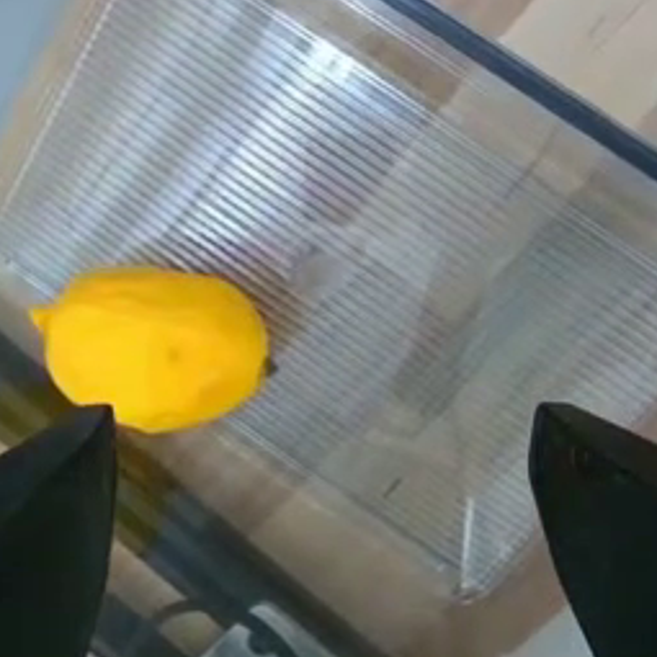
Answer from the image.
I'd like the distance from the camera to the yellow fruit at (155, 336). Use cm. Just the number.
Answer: 22.8
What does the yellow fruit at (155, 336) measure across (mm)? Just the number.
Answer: 63
